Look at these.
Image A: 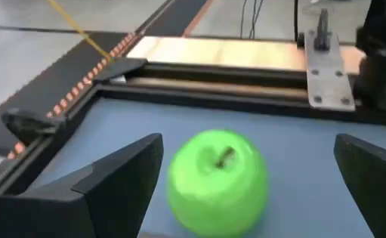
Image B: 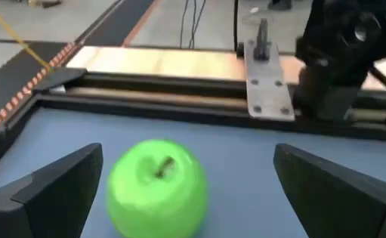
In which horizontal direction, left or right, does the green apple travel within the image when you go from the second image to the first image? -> Right.
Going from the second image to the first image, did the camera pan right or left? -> Left.
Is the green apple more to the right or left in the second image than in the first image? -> Left.
